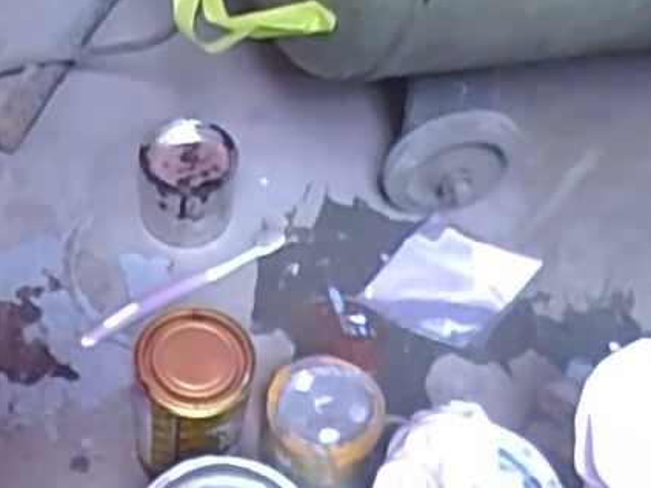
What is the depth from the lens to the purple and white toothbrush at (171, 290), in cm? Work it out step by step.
Edge pixels: (80, 339), (286, 237)
True size parallel to the image plane ≈ 17.7 cm
Size in pixels = √((286 − 80)² + (339 − 237)²) = 230 px
Focal length ≈ 990 px
Distance = focal length × true size / size in pixels = 990 × 17.7 / 230 = 76.2 cm
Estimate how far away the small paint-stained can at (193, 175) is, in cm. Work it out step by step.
Edge pixels: (188, 117), (188, 250)
True size parallel to the image plane ≈ 10.3 cm
Size in pixels = 250 − 117 = 133 px
Distance = focal length × true size / size in pixels = 990 × 10.3 / 133 = 76.7 cm
